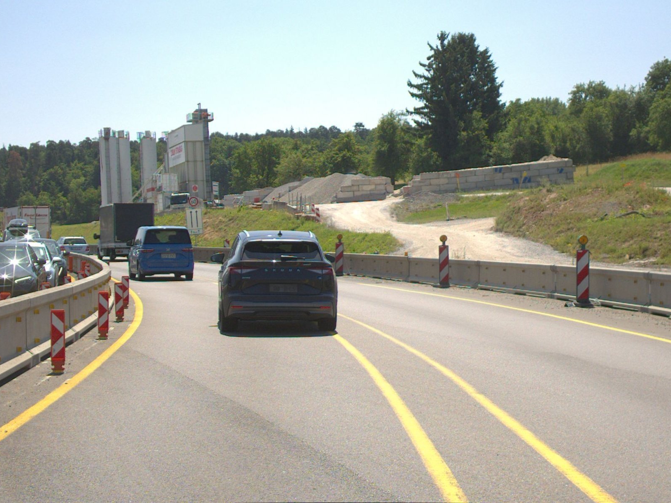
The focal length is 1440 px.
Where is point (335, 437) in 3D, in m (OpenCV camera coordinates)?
(0.00, 1.40, 10.88)

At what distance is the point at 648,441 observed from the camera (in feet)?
35.5

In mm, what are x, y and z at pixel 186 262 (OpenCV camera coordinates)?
(-5005, 378, 48391)

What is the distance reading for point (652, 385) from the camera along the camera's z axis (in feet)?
48.0

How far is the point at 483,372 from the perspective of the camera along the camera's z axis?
1588 cm

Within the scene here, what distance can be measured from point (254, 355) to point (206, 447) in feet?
25.7

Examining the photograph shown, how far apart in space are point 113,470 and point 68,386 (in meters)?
5.25

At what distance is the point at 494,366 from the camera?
1668 cm

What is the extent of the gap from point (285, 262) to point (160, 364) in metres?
4.71

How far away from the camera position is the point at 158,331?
2293 cm

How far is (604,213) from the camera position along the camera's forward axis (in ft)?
257

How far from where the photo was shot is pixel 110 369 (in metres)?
16.2

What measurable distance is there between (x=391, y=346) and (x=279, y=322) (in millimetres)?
2554

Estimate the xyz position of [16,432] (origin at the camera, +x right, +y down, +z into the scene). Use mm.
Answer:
(-2489, 1406, 11223)

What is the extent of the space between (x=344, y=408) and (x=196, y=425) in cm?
153

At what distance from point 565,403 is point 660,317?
44.5 ft

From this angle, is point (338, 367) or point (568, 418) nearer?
point (568, 418)

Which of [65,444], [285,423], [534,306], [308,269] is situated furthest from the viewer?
[534,306]

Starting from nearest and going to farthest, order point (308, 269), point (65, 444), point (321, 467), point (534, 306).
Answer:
point (321, 467) → point (65, 444) → point (308, 269) → point (534, 306)

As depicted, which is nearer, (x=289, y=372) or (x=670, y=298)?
(x=289, y=372)

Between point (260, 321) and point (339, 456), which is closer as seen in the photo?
point (339, 456)

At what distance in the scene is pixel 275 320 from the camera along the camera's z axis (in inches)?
841

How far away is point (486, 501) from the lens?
8215 mm
